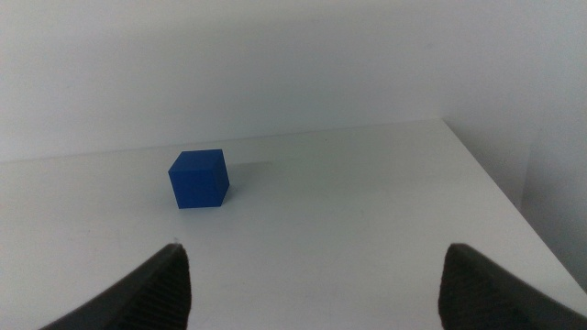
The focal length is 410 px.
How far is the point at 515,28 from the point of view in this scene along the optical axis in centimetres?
59.5

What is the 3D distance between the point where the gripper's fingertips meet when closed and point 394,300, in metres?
0.246

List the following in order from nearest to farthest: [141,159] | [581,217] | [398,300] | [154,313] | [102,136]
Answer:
1. [154,313]
2. [398,300]
3. [581,217]
4. [141,159]
5. [102,136]

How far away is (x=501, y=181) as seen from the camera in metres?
0.720

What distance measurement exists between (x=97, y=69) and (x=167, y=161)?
6.76 inches

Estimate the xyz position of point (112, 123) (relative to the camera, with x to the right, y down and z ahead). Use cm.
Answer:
(-28.7, -6.5, 66.0)

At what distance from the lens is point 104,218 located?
0.486 metres

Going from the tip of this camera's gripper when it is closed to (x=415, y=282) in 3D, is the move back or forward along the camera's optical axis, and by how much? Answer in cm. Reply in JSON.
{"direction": "forward", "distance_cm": 23.5}

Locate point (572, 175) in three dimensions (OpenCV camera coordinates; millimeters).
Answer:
(373, 15, 557)

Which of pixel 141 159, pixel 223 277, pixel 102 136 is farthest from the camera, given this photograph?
pixel 102 136

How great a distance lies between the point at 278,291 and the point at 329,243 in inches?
3.11

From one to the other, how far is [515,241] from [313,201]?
0.208 metres

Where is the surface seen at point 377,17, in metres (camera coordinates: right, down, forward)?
(0.118, -0.206, 0.587)

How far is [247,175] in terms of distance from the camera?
0.553 metres

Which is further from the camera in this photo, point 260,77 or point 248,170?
point 260,77

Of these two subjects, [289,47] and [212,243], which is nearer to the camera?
[212,243]

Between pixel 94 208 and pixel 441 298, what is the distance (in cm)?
48.1

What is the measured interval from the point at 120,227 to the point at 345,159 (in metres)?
0.294

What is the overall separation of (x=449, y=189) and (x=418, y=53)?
0.232 metres

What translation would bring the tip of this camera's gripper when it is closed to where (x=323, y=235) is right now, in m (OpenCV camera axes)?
(0.024, 0.041, 0.304)

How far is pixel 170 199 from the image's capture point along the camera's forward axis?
515 mm

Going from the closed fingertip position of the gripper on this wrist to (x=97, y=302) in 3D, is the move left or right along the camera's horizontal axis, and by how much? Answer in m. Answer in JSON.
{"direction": "left", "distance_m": 0.046}

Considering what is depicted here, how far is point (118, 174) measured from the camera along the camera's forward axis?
588 millimetres

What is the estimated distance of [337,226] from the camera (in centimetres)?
43.3

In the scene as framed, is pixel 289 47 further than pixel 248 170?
Yes

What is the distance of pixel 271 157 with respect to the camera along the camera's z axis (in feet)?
1.950

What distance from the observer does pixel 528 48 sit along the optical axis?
608mm
